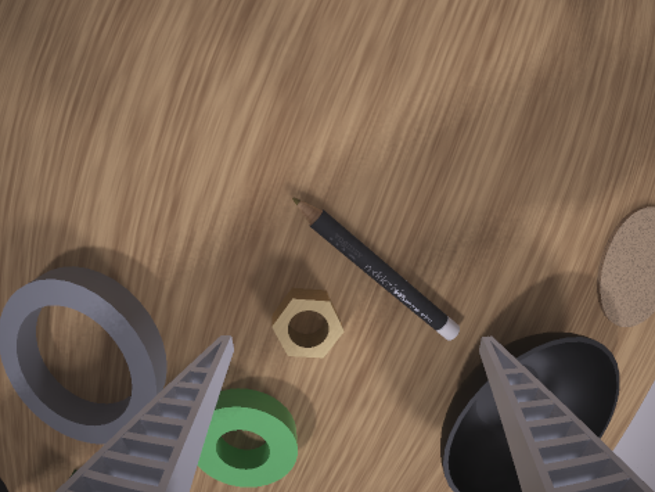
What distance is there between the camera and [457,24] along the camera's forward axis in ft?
0.634

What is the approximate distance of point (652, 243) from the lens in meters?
0.235

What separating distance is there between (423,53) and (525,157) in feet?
0.275

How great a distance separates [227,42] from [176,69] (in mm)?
29

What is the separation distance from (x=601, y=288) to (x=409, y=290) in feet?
0.478

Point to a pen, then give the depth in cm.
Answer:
(377, 269), 20.9 cm

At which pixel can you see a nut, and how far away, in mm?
(316,338), 216 mm

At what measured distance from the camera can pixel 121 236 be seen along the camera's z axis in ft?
0.662

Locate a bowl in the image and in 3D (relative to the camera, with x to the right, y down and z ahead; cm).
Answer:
(482, 430), at (10.5, 12.8, 25.1)

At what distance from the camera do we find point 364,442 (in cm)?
24.7

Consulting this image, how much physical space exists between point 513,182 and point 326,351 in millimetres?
141

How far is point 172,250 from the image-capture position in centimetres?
20.7

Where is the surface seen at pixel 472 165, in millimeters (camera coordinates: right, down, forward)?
(79, -44, 212)

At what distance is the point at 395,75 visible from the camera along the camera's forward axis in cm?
19.7

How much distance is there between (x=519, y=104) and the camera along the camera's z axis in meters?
0.207

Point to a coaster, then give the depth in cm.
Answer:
(637, 266), 23.7 cm

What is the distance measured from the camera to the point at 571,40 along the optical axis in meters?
0.200

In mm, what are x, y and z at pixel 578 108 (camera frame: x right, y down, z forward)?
(153, -85, 211)
